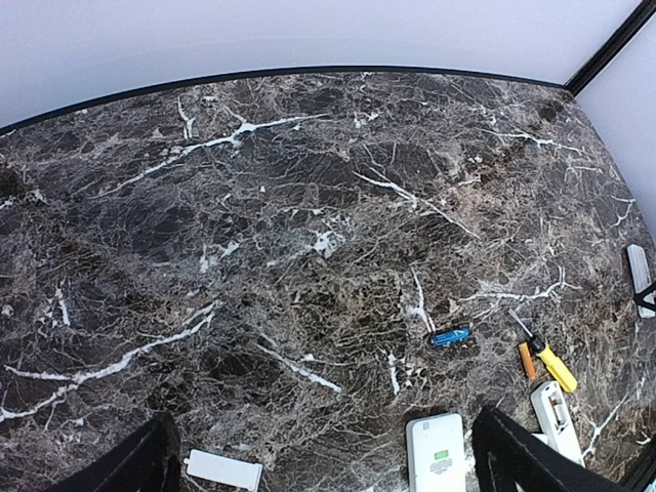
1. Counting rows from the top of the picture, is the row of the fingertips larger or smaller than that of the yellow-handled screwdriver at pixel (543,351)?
larger
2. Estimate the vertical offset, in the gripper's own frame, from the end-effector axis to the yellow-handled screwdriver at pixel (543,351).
down: 16.0 cm
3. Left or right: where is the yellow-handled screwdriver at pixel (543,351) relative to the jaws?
right
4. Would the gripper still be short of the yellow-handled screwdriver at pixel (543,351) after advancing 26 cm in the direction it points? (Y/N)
N
